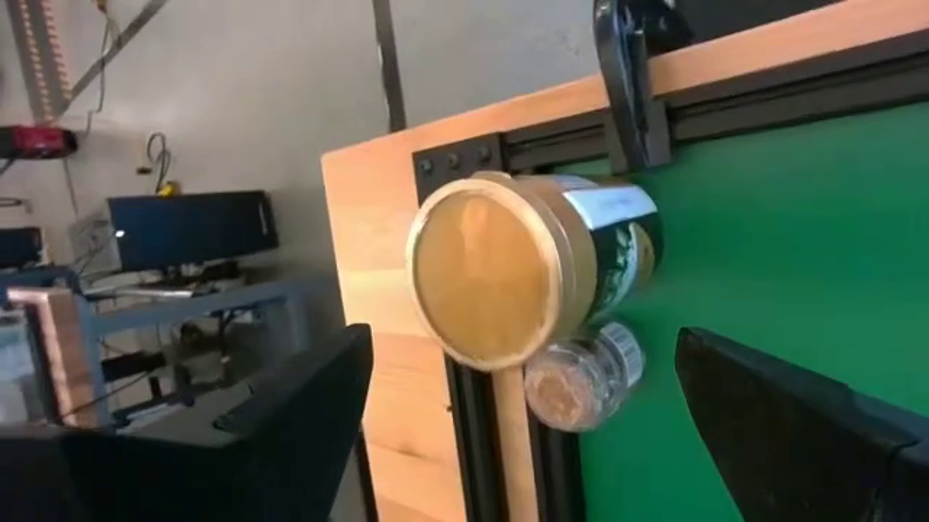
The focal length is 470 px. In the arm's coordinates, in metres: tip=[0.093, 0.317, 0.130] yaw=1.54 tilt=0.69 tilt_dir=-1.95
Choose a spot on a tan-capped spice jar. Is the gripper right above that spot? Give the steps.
Tan-capped spice jar: pixel (501, 268)
Going straight down, the gripper lands at: (566, 323)
Offset right in the image ≈ -0.015 m
Offset up in the image ≈ 0.015 m
Image right, in the arm's axes = (cos(yaw), sin(yaw)) = (cos(1.54), sin(1.54)) = (0.031, 1.000)
Image up, in the arm's axes = (-sin(yaw), cos(yaw)) = (-1.000, 0.031)
Move = offset right × image right + offset up × image up = -0.015 × (0.031, 1.000) + 0.015 × (-1.000, 0.031) = (-0.015, -0.015) m
Target = tip + move = (0.093, 0.317) + (-0.015, -0.015) = (0.078, 0.302) m
Length of the move = √((-0.015)² + (-0.015)²) = 0.021 m
Lined up (within 0.02 m)? 0.021 ≥ 0.02, so no
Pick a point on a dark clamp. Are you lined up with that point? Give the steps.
Dark clamp: pixel (627, 80)
Going straight down, the gripper lands at: (566, 323)
Offset right in the image ≈ -0.009 m (as if seen from straight overhead; perspective puts the point's pixel right of the landing spot)
Offset up in the image ≈ 0.080 m
Image right, in the arm's axes = (cos(yaw), sin(yaw)) = (cos(1.54), sin(1.54)) = (0.031, 1.000)
Image up, in the arm's axes = (-sin(yaw), cos(yaw)) = (-1.000, 0.031)
Move = offset right × image right + offset up × image up = -0.009 × (0.031, 1.000) + 0.080 × (-1.000, 0.031) = (-0.080, -0.007) m
Target = tip + move = (0.093, 0.317) + (-0.080, -0.007) = (0.013, 0.310) m
Length of the move = √((-0.080)² + (-0.007)²) = 0.080 m
Lined up (within 0.02 m)? 0.080 ≥ 0.02, so no
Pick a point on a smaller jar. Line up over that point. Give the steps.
Smaller jar: pixel (584, 380)
Going straight down, the gripper lands at: (566, 323)
Offset right in the image ≈ -0.018 m (as if seen from straight overhead; perspective puts the point's pixel right of the landing spot)
Offset up in the image ≈ -0.038 m
Image right, in the arm's axes = (cos(yaw), sin(yaw)) = (cos(1.54), sin(1.54)) = (0.031, 1.000)
Image up, in the arm's axes = (-sin(yaw), cos(yaw)) = (-1.000, 0.031)
Move = offset right × image right + offset up × image up = -0.018 × (0.031, 1.000) + (-0.038) × (-1.000, 0.031) = (0.037, -0.019) m
Target = tip + move = (0.093, 0.317) + (0.037, -0.019) = (0.130, 0.298) m
Length of the move = √(0.037² + (-0.019)²) = 0.042 m
Lined up before moving (within 0.02 m)? 0.042 ≥ 0.02, so no
